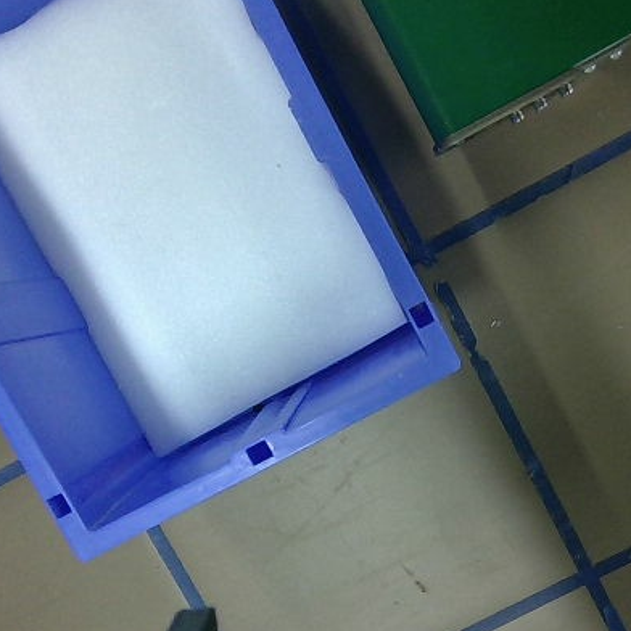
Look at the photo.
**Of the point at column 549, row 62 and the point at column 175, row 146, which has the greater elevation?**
The point at column 549, row 62

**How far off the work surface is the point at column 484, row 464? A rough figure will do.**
Roughly 0 millimetres

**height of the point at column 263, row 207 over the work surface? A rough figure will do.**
Roughly 31 millimetres

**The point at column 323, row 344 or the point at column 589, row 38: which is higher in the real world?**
The point at column 589, row 38

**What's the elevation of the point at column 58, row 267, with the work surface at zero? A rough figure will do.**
Roughly 34 millimetres

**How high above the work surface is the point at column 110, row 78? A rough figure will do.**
Roughly 31 millimetres

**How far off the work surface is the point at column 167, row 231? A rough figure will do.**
Roughly 32 millimetres

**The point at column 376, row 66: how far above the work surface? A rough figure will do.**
Roughly 0 millimetres

